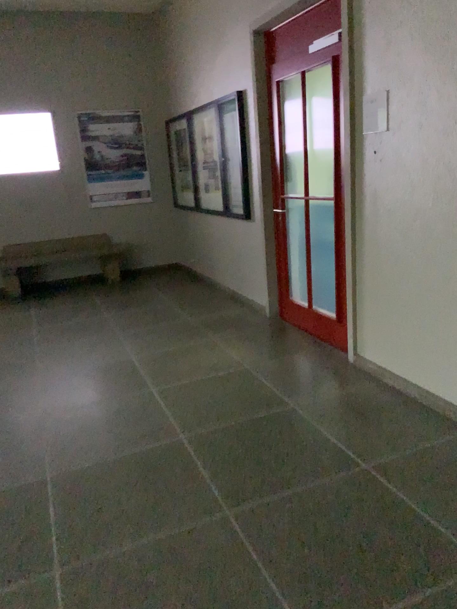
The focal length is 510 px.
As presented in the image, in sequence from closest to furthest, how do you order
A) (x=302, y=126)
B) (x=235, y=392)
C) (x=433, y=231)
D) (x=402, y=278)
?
(x=433, y=231) → (x=402, y=278) → (x=235, y=392) → (x=302, y=126)

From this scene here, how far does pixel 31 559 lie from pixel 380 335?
226cm

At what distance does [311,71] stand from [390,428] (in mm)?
2405

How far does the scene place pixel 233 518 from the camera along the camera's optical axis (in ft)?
6.78

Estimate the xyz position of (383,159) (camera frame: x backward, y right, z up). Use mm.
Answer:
(-2887, 890, 791)

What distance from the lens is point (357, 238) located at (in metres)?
3.24

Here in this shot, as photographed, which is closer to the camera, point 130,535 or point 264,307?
point 130,535

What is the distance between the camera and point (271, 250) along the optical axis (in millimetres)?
4430

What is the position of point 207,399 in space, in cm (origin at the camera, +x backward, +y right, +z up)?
(-314, -13, -63)

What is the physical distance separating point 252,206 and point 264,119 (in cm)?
79

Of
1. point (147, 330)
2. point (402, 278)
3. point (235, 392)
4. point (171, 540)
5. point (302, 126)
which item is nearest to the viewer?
point (171, 540)

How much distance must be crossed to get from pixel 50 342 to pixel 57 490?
2.29 m

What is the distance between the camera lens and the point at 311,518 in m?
2.03

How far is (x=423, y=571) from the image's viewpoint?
1.73m

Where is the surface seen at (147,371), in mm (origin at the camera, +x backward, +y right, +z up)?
(-3660, -579, -531)

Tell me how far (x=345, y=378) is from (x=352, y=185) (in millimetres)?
1225

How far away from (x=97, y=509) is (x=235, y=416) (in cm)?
97

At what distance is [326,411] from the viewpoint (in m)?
2.86

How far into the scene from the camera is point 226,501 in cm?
218

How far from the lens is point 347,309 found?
138 inches

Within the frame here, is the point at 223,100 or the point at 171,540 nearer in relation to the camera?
the point at 171,540

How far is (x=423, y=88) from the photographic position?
2486 mm

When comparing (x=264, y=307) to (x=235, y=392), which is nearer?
(x=235, y=392)
